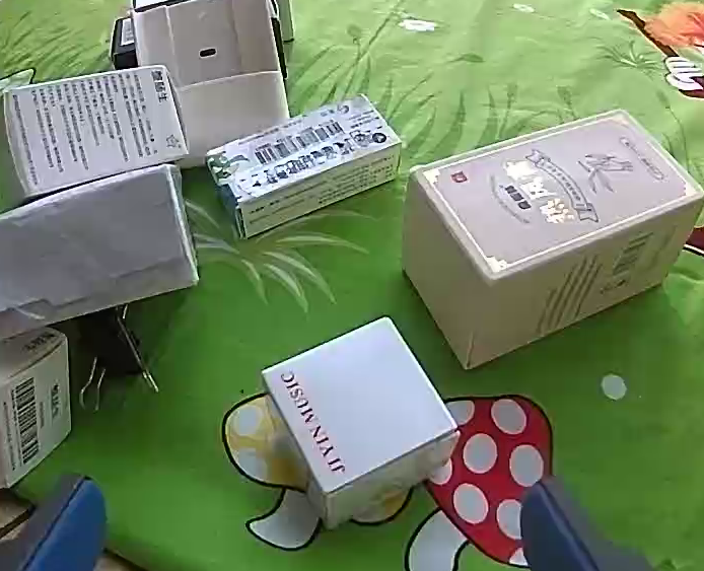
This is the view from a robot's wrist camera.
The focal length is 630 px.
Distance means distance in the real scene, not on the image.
The vector from pixel [498, 221] to pixel [683, 553] has a length of 12.5 cm.
Going straight from pixel [421, 172] to pixel [524, 95] covers 13.6 cm.
Pixel [183, 411] sits deeper in the scene than pixel [683, 553], by 3.8 cm.
The distance from the camera to pixel [590, 405] is 20.4 cm.
